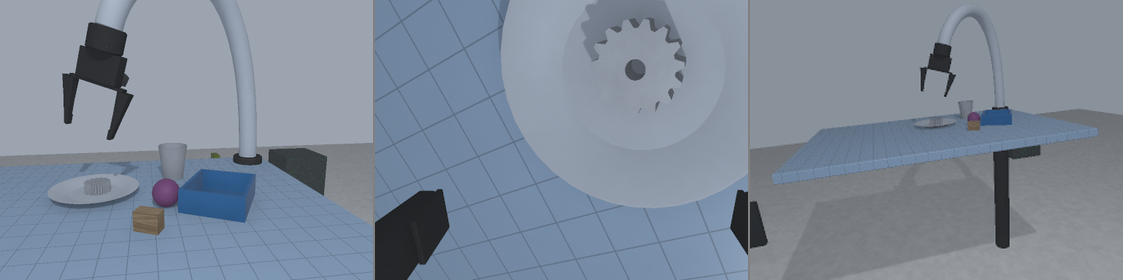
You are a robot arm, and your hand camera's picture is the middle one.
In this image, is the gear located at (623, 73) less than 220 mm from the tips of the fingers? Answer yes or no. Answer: yes
